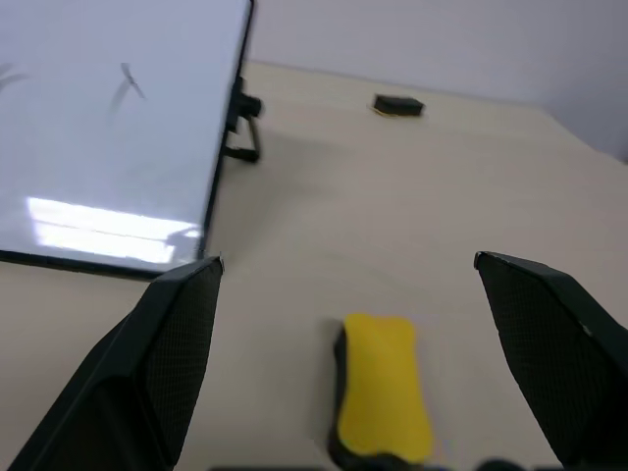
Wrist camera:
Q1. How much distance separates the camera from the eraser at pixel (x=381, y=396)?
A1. Approximately 16.8 centimetres.

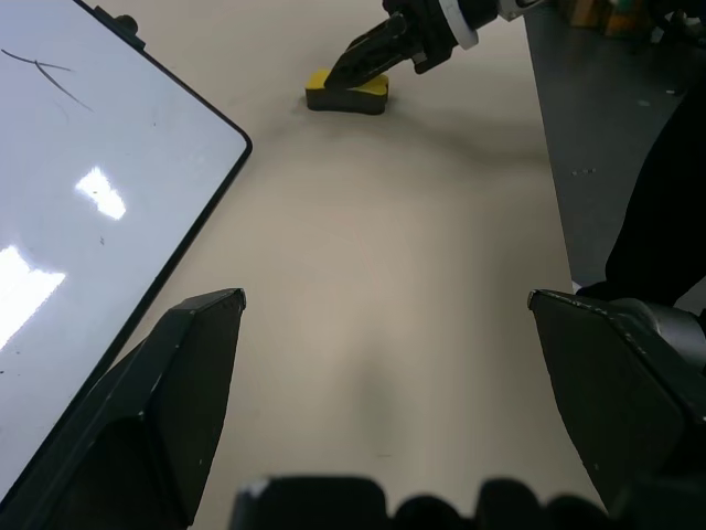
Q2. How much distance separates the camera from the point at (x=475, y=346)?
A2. Approximately 20.3 centimetres.

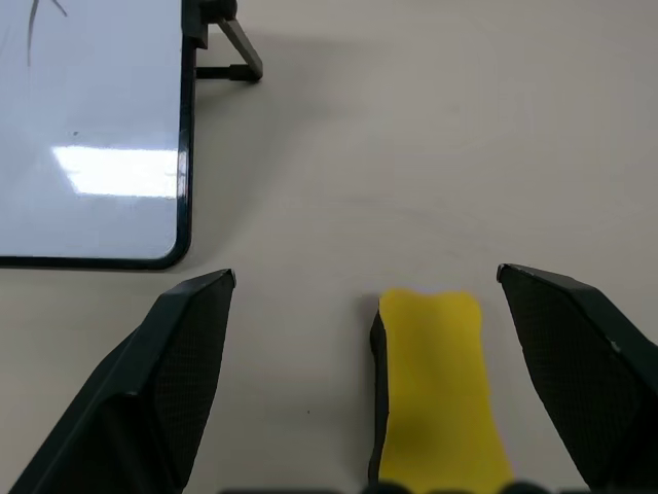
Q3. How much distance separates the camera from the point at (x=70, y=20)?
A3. Approximately 16.5 centimetres.

